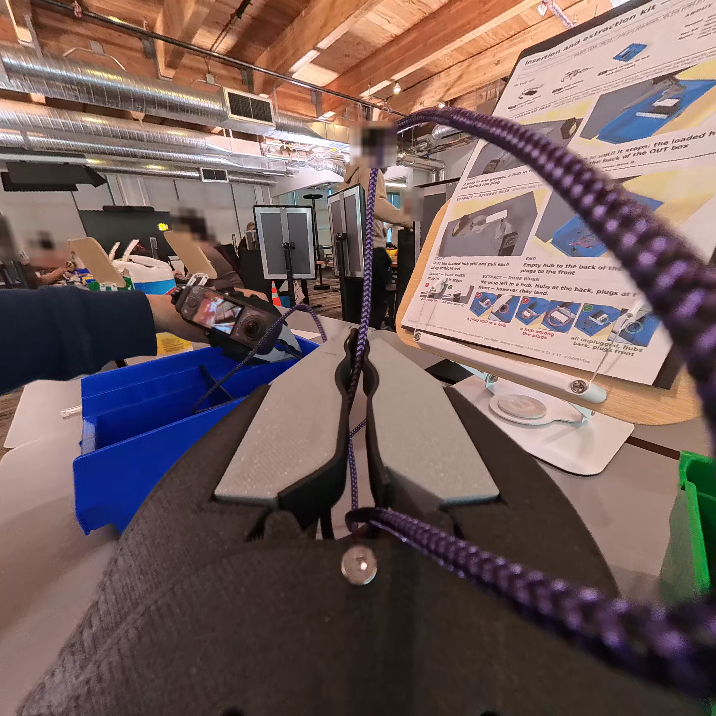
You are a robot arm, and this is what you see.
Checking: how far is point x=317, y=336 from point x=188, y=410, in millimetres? Around 430 mm.
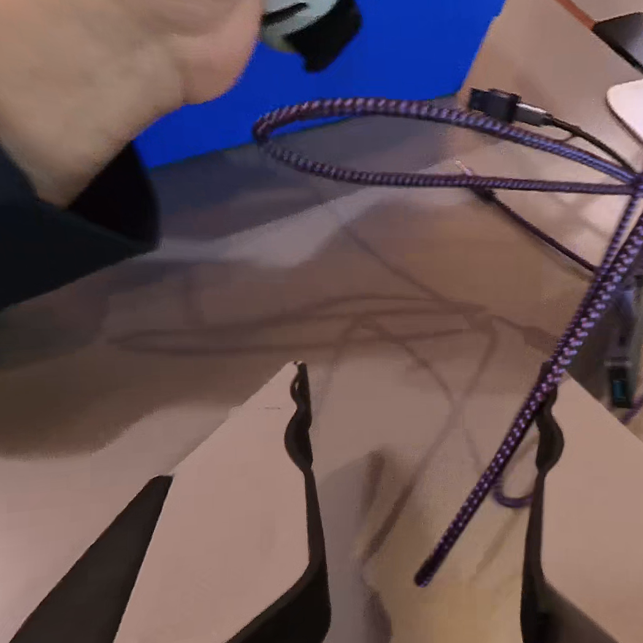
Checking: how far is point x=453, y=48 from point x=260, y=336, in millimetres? Around 223 mm.
